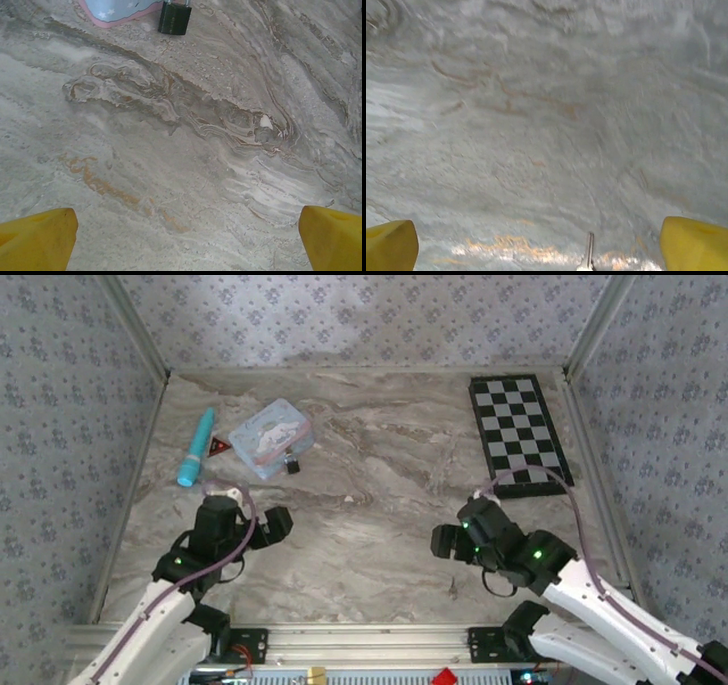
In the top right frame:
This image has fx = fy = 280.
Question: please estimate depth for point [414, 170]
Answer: 24.4 cm.

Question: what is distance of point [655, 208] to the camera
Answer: 19.5 cm.

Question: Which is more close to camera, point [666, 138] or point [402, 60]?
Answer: Point [666, 138].

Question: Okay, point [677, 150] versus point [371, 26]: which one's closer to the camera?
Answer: Point [677, 150].

